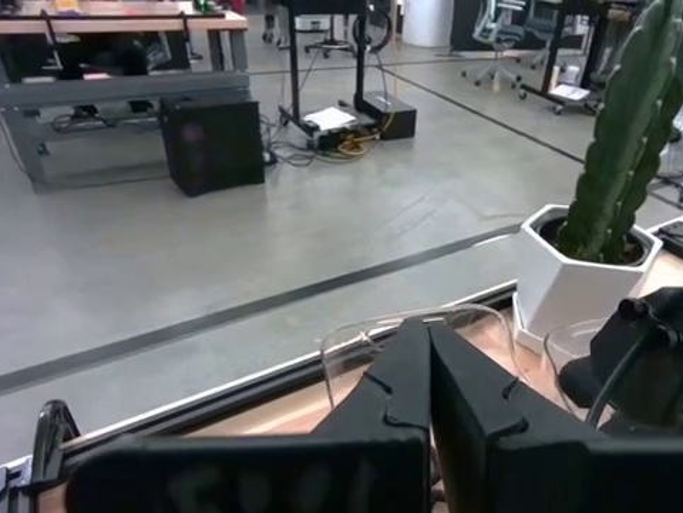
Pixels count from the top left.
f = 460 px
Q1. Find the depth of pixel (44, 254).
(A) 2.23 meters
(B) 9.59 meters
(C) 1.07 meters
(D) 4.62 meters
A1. (A) 2.23 meters

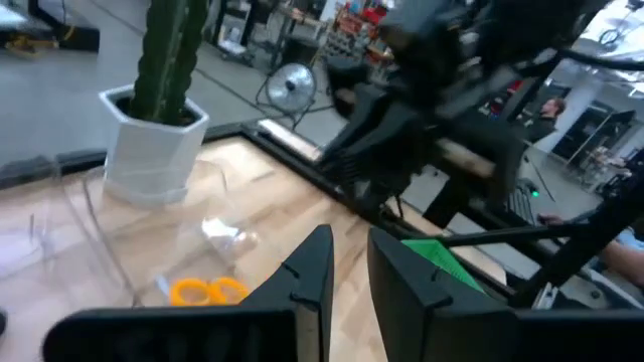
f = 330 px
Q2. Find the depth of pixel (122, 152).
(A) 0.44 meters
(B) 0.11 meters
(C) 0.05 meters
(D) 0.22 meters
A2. (A) 0.44 meters

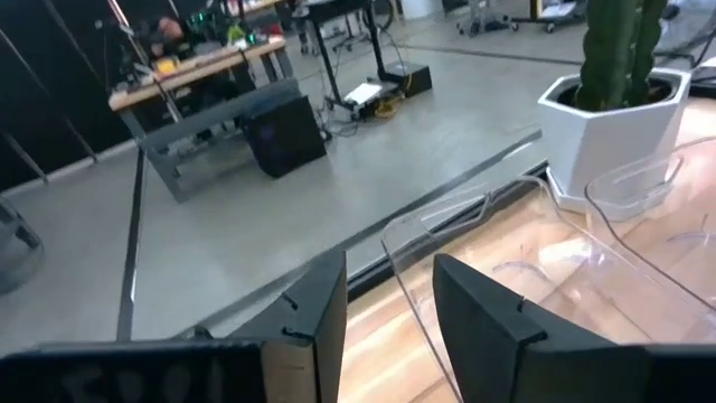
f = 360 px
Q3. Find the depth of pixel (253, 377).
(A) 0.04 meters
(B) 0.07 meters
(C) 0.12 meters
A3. (A) 0.04 meters

